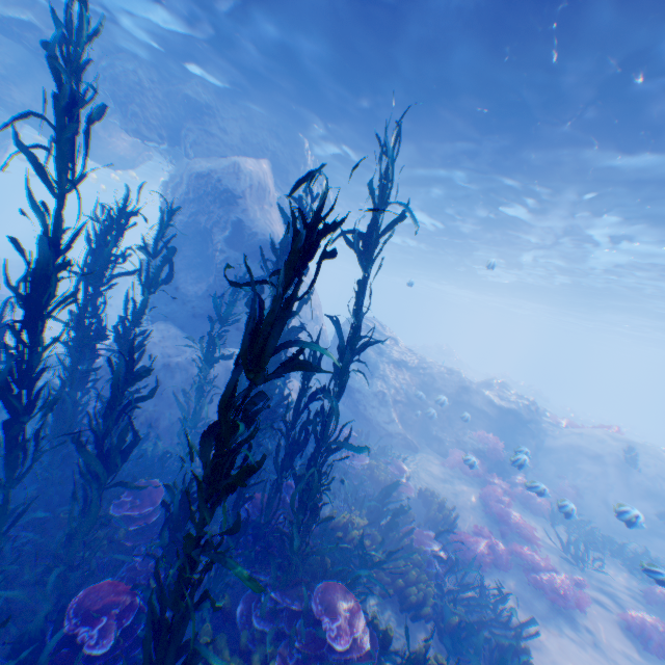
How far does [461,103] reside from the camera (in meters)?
10.1

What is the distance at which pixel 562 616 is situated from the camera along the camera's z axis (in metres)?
8.31

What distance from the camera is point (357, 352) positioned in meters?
5.22

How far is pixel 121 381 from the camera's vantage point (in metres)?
5.02

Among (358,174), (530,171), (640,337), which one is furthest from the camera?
(640,337)

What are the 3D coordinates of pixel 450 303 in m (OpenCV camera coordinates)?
(28.00, -6.78, 78.94)

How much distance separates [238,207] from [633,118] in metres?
11.6

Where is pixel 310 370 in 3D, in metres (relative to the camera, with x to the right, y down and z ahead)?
(-0.18, 0.31, 2.73)

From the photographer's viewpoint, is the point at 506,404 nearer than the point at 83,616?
No

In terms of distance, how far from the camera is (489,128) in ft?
35.6

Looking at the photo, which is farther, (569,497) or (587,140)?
(569,497)

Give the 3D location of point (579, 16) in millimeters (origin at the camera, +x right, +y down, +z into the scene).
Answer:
(4926, -6315, 6637)

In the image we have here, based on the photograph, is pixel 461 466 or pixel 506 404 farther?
pixel 506 404

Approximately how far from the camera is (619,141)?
9789mm

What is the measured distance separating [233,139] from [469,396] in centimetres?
1603

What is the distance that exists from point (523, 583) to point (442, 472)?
4.13 meters

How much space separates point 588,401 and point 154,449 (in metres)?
89.3

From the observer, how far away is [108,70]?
12.4 meters

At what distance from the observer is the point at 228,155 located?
1343 centimetres

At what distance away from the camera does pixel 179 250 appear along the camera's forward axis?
43.5ft

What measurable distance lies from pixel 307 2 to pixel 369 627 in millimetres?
13218

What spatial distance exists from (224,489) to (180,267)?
12.4 meters

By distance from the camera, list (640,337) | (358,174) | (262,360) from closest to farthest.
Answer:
(262,360)
(358,174)
(640,337)
